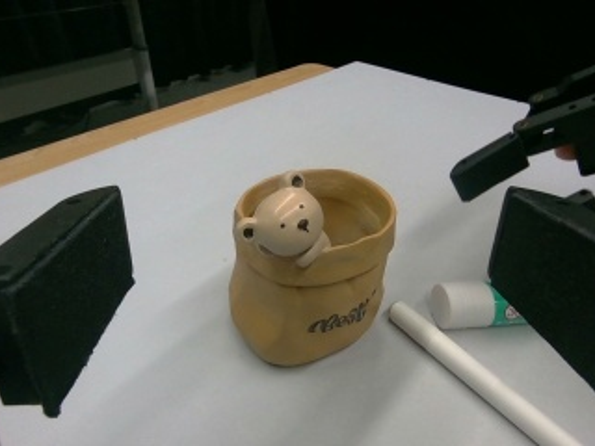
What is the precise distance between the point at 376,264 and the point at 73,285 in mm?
141

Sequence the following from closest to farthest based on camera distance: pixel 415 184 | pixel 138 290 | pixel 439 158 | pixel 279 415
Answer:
pixel 279 415
pixel 138 290
pixel 415 184
pixel 439 158

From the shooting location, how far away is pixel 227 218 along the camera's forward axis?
0.317 m

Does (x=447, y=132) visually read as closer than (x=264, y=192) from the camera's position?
No

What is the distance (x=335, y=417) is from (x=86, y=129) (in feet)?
6.681

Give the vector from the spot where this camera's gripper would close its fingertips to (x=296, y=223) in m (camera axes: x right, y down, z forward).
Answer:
(-0.001, 0.005, 0.045)

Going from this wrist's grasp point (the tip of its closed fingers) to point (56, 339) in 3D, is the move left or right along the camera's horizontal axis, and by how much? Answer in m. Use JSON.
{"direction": "left", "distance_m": 0.043}

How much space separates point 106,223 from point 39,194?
0.308 m

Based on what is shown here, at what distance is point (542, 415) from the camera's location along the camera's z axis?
0.611ft

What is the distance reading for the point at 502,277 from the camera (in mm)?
91

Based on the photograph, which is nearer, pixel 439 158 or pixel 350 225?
pixel 350 225

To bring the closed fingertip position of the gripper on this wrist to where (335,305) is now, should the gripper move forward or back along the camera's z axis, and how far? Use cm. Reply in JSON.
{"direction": "forward", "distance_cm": 8.2}

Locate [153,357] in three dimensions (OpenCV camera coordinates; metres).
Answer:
(-0.078, 0.073, 0.215)

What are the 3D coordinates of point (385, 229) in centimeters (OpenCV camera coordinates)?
(4.0, 0.3, 18.5)

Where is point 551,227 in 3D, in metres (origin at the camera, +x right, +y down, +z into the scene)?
(0.047, 0.001, 0.076)

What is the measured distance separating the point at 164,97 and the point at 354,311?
230.9 centimetres

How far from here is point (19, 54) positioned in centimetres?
168.9

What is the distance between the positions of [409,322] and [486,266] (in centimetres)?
8.8

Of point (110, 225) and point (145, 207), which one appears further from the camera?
point (145, 207)

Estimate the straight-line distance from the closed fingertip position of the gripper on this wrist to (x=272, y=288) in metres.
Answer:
0.083

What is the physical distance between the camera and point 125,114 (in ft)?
6.559

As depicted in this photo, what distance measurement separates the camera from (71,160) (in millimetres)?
414

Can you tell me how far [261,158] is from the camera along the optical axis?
15.52 inches

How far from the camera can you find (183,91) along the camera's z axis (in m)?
2.316

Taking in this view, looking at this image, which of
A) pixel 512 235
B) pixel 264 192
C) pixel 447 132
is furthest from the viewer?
pixel 447 132

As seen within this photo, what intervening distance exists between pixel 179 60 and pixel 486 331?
2.447 m

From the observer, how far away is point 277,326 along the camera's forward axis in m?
0.193
